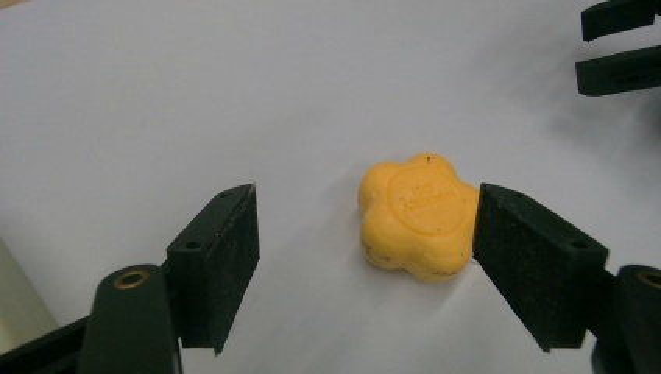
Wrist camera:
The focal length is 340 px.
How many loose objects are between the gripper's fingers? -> Just one
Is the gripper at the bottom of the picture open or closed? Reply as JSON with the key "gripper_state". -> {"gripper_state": "open"}
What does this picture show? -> A yellow flower-shaped object sits on a plain white surface, with dark gripper jaws on either side of it.
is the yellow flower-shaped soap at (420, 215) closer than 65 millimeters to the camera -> no
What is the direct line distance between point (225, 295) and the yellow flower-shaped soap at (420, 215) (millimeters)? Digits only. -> 100
